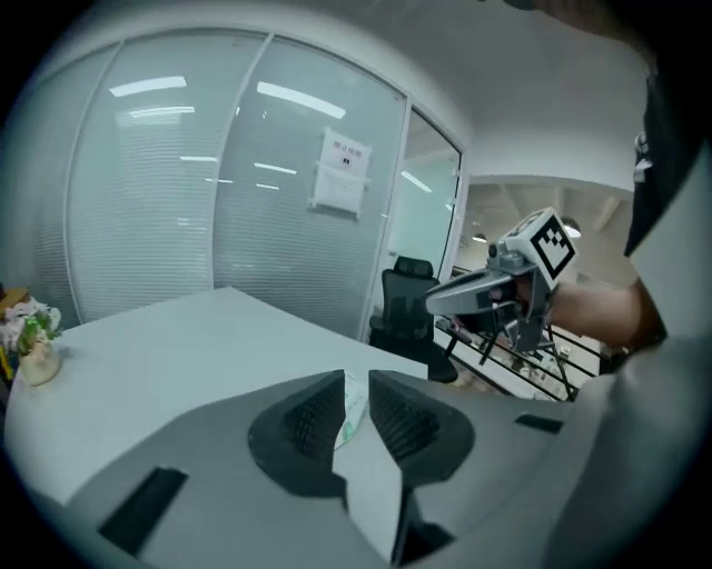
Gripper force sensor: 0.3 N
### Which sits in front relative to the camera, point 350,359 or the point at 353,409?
The point at 353,409, it seems.

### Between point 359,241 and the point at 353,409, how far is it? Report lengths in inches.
Around 39.7 inches, point to point.

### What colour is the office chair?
Black

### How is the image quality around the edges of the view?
The edges are strongly curved by the wide lens and fade to black in the corners.

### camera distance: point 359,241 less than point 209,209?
No

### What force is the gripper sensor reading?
0.3 N

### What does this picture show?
A fisheye view over a gripper's dark jaws shows a white table in an office with frosted glass walls, a black chair, and a hand holding another device with a patterned marker cube on it.

